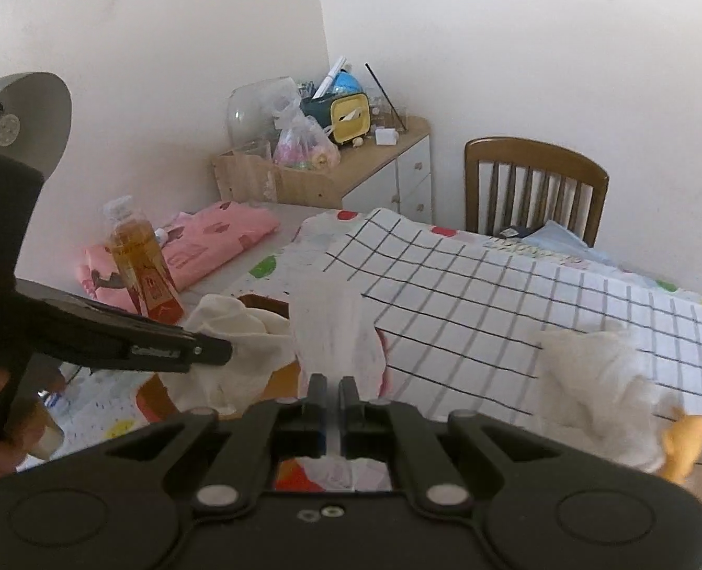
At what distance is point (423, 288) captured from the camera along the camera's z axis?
509mm

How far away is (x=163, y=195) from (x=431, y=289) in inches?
24.45

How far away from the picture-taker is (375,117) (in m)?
1.119

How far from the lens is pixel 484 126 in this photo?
3.578 ft

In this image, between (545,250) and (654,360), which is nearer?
(654,360)

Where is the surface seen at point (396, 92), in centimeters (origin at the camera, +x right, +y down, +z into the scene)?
(15.3, -62.9, 116.1)

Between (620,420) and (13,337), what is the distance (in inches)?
16.09

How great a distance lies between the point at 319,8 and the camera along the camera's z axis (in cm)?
107.3

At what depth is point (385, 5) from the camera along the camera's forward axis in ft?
3.272

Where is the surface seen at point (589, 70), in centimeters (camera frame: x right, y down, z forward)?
(68.3, -60.8, 83.0)

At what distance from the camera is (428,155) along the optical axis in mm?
1192

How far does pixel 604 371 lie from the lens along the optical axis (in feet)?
1.081

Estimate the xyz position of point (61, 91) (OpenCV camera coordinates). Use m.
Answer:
(-0.300, -0.207, 0.287)

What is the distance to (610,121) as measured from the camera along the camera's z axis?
87.4 cm

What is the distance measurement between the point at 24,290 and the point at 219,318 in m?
0.135

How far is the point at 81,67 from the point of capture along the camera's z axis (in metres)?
0.518

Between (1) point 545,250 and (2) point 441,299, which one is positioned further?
(1) point 545,250

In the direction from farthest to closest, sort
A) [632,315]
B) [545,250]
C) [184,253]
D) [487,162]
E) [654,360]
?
[487,162] → [184,253] → [545,250] → [632,315] → [654,360]

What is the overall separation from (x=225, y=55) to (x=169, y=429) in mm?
993

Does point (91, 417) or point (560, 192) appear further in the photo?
point (560, 192)

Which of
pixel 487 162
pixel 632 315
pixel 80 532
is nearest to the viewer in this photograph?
pixel 80 532

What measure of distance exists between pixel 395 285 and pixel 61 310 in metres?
0.429

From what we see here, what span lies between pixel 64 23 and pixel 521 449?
2.811 feet
